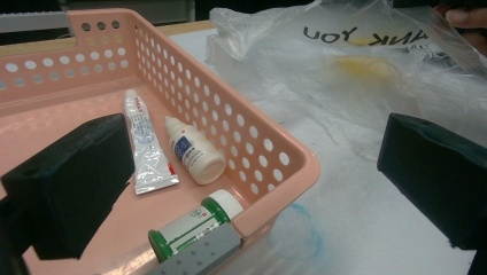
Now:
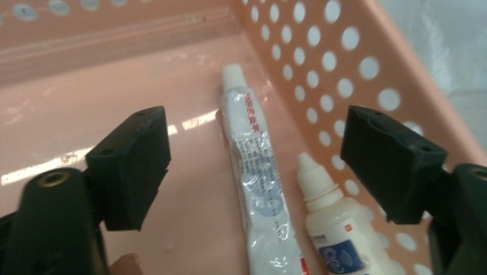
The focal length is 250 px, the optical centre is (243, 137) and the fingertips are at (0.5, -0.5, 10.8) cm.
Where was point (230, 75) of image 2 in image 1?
[127, 93]
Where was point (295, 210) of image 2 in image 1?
[164, 140]
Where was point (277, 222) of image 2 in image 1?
[150, 145]
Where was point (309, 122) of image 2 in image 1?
[172, 105]
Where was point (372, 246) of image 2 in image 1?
[197, 137]
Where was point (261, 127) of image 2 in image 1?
[143, 110]
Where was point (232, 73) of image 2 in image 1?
[128, 92]
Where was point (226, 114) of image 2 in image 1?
[124, 108]
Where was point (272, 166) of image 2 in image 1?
[148, 123]
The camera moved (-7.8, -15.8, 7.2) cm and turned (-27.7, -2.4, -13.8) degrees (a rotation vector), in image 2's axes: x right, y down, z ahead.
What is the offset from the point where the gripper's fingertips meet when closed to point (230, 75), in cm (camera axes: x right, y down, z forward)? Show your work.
In image 1: (127, 93)
Lens distortion: small
With the camera's turn undone = (127, 93) rotated by (27.7, 2.4, 13.8) degrees = (144, -88)
Disparity in y = -88 - 75 = -163 px
Pixels from centre = -88 - 137 = -225 px
Depth = (focal length · move down - pixels from centre · move ahead) / disparity = (250 · (-15.8) - (-225) · 7.2) / (-163) = (-3950 - (-1620)) / (-163) = -2330 / (-163) = 14.3 cm
Right of the camera = (x - centre x) · depth / focal length = (230 - 243) · 14.3 / 250 = -0.7 cm
Down from the camera = (y - centre y) · depth / focal length = (75 - 137) · 14.3 / 250 = -3.5 cm
From the fingertips = (right, down, depth) - fingertips = (-0.7, -3.5, 14.3) - (0.5, -0.5, 10.8) = (-1.2, -3.0, 3.5) cm
Between the fingers? no
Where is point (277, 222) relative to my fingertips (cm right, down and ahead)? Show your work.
In image 1: (150, 145)
Lens distortion: small
With the camera's turn undone = (150, 145) rotated by (27.7, 2.4, 13.8) degrees = (167, -8)
Disparity in y = -8 - 222 = -230 px
Pixels from centre = -8 - 137 = -145 px
Depth = (focal length · move down - pixels from centre · move ahead) / disparity = (250 · (-15.8) - (-145) · 7.2) / (-230) = (-3950 - (-1044)) / (-230) = -2906 / (-230) = 12.6 cm
Right of the camera = (x - centre x) · depth / focal length = (277 - 243) · 12.6 / 250 = 1.7 cm
Down from the camera = (y - centre y) · depth / focal length = (222 - 137) · 12.6 / 250 = 4.3 cm
From the fingertips = (right, down, depth) - fingertips = (1.7, 4.3, 12.6) - (0.5, -0.5, 10.8) = (1.2, 4.8, 1.8) cm
Between the fingers? no
